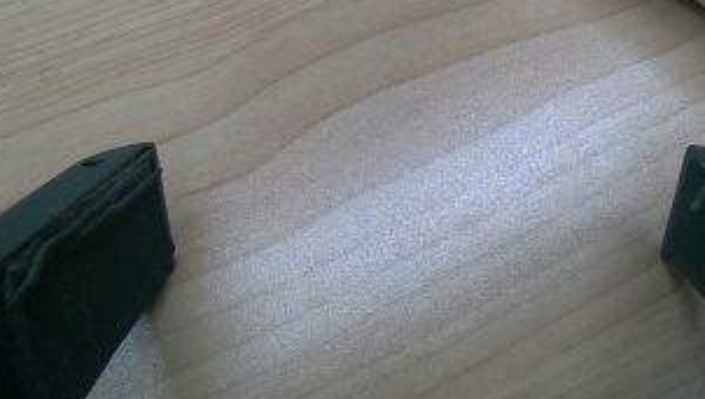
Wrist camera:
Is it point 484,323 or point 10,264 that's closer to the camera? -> point 10,264
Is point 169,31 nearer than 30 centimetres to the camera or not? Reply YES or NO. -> YES
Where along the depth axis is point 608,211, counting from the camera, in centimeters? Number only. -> 9.9
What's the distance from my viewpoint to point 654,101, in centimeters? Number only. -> 10.7
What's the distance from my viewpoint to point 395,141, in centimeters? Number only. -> 10.6
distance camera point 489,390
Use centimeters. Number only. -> 8.9
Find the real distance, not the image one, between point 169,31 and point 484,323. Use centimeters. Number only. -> 9.4
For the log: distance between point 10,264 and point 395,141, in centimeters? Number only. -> 7.0
